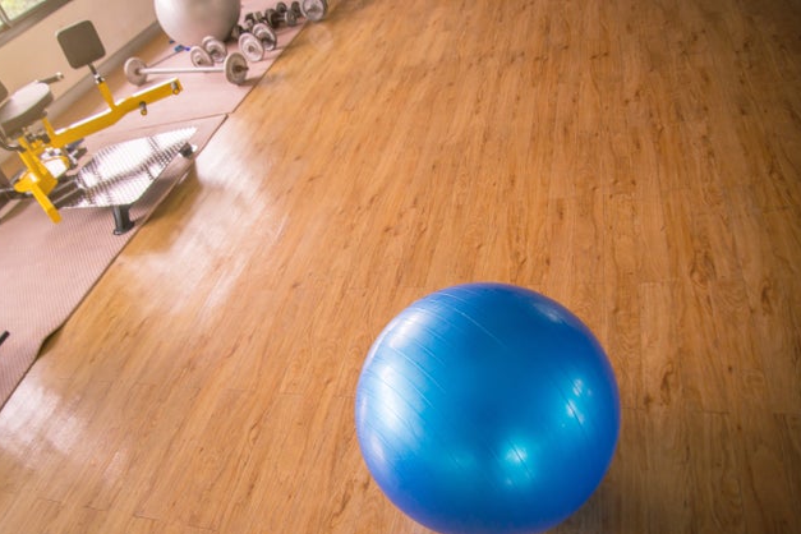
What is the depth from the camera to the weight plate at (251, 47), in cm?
415.2
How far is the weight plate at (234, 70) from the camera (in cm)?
390.6
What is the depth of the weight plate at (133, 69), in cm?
443.8
